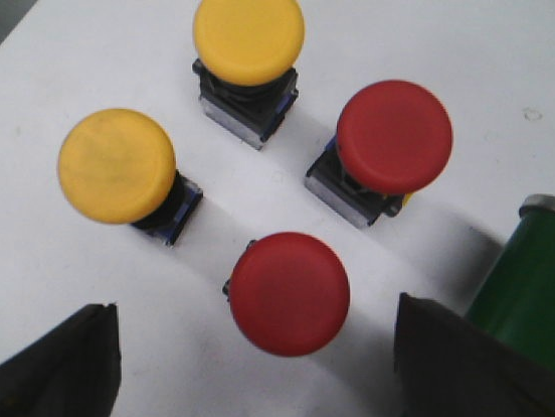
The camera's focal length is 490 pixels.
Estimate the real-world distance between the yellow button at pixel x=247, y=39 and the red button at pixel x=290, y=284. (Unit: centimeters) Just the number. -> 8.3
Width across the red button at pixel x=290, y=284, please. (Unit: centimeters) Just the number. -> 3.8
